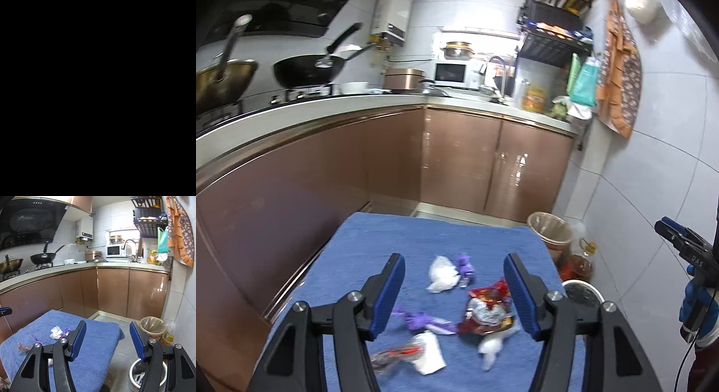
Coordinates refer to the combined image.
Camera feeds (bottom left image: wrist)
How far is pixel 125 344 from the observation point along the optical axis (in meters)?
0.87

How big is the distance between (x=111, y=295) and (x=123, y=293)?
0.581 ft

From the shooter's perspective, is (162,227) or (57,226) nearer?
(162,227)

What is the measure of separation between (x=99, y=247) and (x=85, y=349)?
1797 millimetres

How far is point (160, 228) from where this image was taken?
59.5cm

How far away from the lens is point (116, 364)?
64.1 centimetres

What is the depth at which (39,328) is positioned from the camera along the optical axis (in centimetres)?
48.9

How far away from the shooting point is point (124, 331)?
3.495ft

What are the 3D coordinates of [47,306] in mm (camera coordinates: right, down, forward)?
(-446, 106, 731)

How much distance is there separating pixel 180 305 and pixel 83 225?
1.86m

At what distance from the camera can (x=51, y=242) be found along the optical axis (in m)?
1.07

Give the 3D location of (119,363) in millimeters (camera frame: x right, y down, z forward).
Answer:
(179, 624, 646)

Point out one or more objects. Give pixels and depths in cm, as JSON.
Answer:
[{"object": "tan lined bin", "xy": [152, 328], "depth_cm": 79.2}, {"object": "oil bottle", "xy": [168, 341], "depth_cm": 45.5}, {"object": "white trash bin", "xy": [139, 368], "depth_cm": 43.3}, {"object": "tissue", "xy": [55, 332], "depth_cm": 42.1}]

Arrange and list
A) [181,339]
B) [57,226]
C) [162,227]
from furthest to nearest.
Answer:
1. [57,226]
2. [162,227]
3. [181,339]

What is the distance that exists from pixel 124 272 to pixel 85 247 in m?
1.12

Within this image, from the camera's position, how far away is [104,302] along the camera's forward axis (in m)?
1.34

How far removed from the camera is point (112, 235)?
1.58 metres

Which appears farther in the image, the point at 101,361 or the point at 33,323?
the point at 33,323
